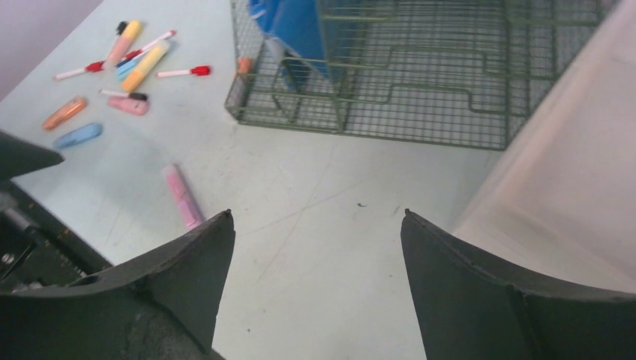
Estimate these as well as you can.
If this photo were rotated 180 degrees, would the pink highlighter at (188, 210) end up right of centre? yes
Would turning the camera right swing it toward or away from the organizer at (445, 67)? toward
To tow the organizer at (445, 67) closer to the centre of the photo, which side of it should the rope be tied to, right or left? left
